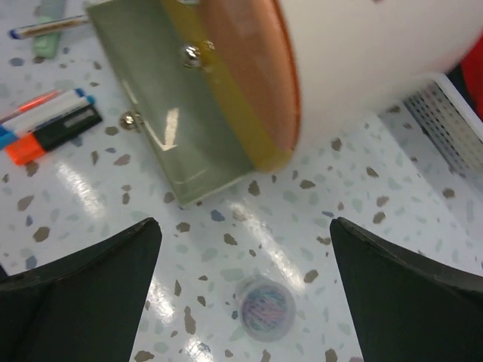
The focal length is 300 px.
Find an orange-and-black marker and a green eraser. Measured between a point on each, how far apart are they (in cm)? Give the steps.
Orange-and-black marker: pixel (31, 147), depth ≈ 32.6 cm
Green eraser: pixel (46, 44), depth ≈ 35.1 cm
Difference across the image ≈ 12.6 cm
Depth difference = 35.1 − 32.6 = 2.5 cm
Distance = √(difference across the image² + depth difference²) = √(12.6² + 2.5²) = 12.8 cm
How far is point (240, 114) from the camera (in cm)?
23.4
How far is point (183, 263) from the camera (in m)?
0.345
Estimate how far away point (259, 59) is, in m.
0.157
